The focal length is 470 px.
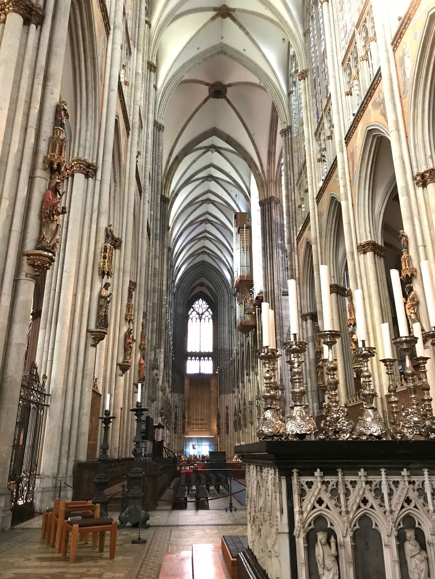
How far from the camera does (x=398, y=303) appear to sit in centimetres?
402

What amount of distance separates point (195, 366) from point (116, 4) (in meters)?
35.7

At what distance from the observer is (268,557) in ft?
7.98

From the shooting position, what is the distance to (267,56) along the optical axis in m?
20.1

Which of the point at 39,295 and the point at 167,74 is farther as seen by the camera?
the point at 167,74

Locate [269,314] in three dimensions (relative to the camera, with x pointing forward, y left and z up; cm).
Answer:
(362, -40, -19)

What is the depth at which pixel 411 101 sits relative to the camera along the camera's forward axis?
8.44 m

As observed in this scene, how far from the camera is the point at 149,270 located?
60.8 ft

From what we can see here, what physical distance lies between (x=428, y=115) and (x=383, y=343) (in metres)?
5.99

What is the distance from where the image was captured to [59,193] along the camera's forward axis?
537cm

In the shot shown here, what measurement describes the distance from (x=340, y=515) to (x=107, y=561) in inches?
103

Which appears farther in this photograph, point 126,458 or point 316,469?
point 126,458

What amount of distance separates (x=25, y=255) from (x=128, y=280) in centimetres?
641

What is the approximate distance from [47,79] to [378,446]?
5.33 metres

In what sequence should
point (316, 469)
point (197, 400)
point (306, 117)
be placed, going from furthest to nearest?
point (197, 400)
point (306, 117)
point (316, 469)

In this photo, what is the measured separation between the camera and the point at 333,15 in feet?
43.0

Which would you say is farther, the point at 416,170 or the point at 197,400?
the point at 197,400

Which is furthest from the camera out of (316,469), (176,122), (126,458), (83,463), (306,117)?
(176,122)

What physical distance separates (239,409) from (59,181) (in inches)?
1197

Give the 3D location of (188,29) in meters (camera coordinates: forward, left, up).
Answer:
(19.81, 1.20, 10.94)

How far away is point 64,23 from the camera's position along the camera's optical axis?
582cm

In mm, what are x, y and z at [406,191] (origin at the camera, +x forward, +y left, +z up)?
(8172, -3273, 1696)

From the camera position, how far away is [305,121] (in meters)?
15.4
